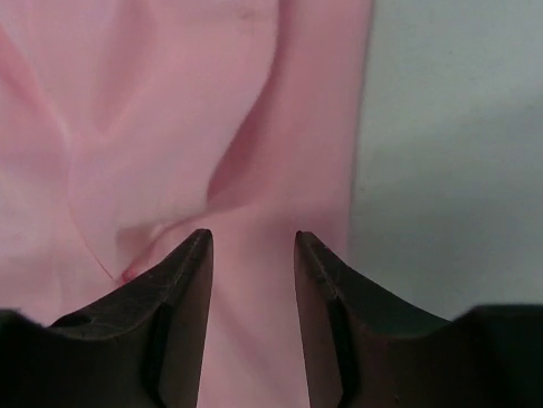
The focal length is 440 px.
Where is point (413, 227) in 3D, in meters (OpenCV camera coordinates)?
(0.060, 0.010, 0.190)

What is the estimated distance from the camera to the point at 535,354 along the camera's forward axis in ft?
0.106

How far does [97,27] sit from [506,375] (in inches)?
8.73

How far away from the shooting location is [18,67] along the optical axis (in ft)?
0.694

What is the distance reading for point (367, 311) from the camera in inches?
3.14

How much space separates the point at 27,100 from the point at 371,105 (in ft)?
0.549

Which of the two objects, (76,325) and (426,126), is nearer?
(76,325)

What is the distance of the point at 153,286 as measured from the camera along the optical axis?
0.094 metres

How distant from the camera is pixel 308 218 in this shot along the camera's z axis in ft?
0.643

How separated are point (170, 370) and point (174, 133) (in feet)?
0.441

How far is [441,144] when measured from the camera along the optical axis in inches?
7.32

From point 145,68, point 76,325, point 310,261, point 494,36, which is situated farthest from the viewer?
point 145,68

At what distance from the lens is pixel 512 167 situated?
18.3cm

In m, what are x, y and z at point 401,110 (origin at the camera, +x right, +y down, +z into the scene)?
(0.055, -0.040, 0.187)

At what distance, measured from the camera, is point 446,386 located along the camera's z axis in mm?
34

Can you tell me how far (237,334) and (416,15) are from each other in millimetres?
160

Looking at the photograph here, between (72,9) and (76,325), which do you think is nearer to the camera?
(76,325)

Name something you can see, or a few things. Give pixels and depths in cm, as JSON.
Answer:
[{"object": "pink fabric", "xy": [253, 238], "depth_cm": 20.0}]
